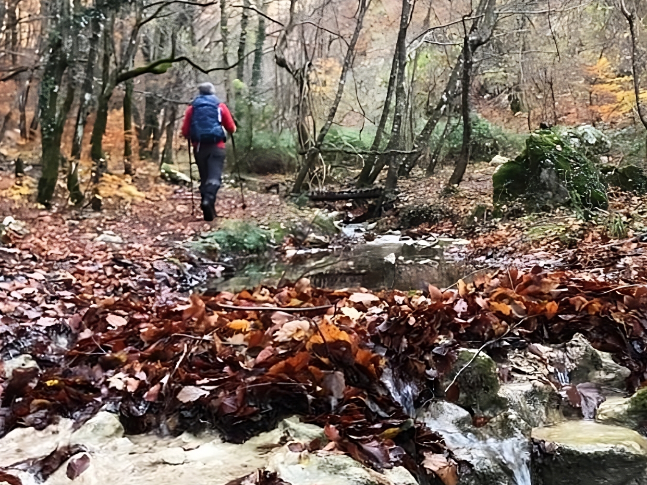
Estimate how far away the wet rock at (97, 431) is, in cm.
351.8
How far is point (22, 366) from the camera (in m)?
4.297
